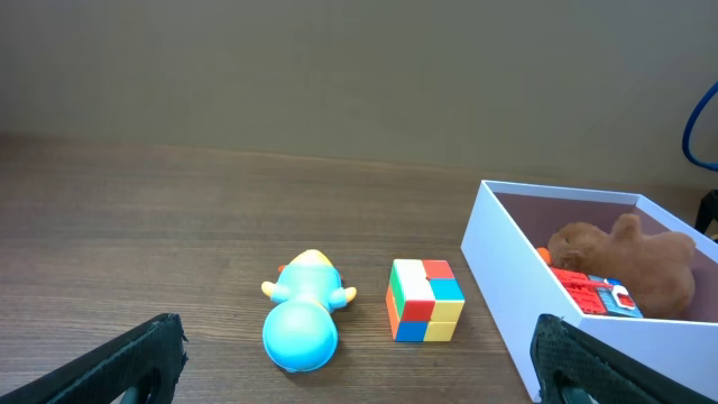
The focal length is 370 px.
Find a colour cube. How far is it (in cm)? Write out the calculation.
Position in the image: (424, 297)
Opposite edges: (425, 260), (425, 340)
Apparent span = 340 - 260 = 80 px
True span: about 6.6 cm
Depth = focal length * true span / apparent span = 370 * 6.6 / 80 = 30.5 cm
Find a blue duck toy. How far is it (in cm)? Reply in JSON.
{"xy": [300, 337], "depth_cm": 24.7}
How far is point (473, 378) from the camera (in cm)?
28.1
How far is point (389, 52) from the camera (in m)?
0.545
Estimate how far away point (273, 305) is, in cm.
32.2
